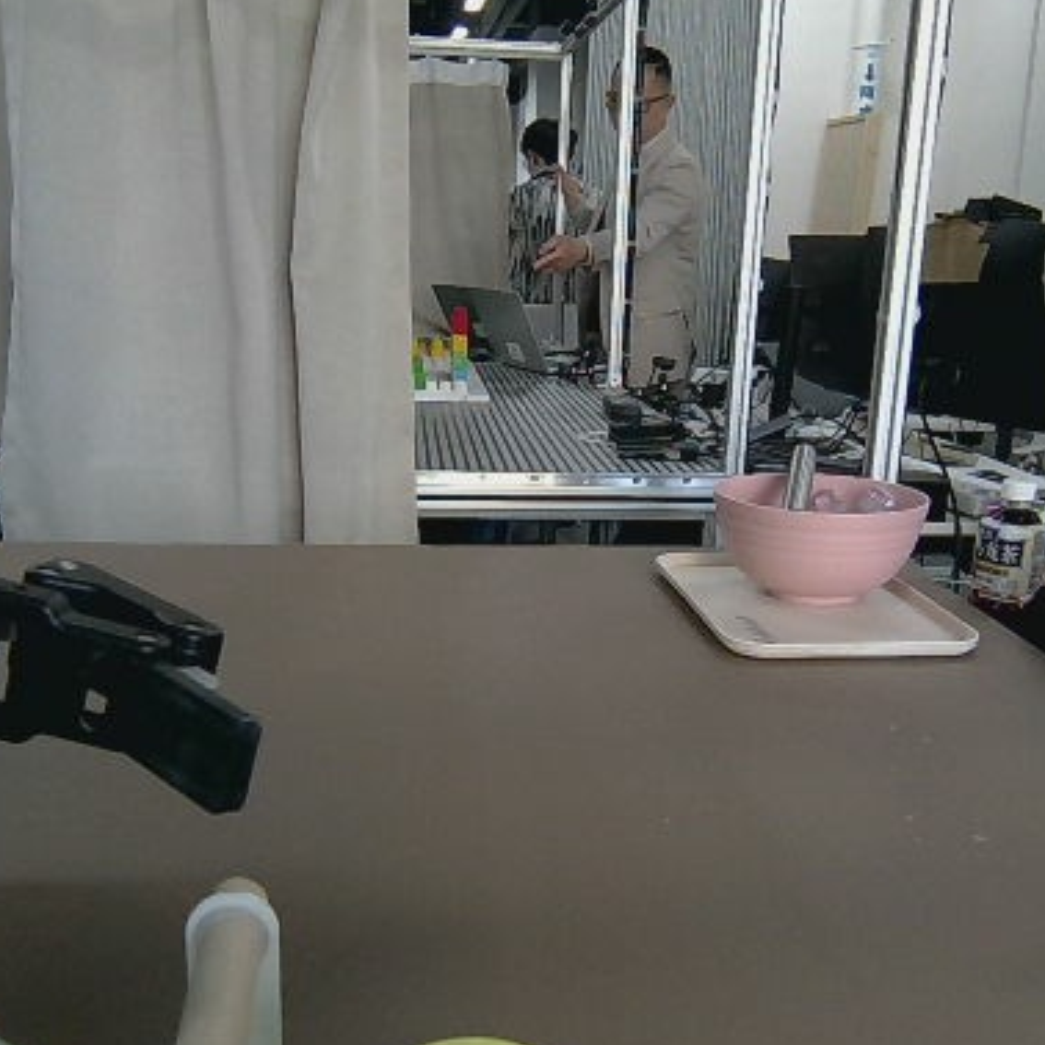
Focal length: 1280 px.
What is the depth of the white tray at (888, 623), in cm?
113.3
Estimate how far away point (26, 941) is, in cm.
59.2
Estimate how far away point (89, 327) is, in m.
1.89
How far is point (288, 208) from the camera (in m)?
1.86
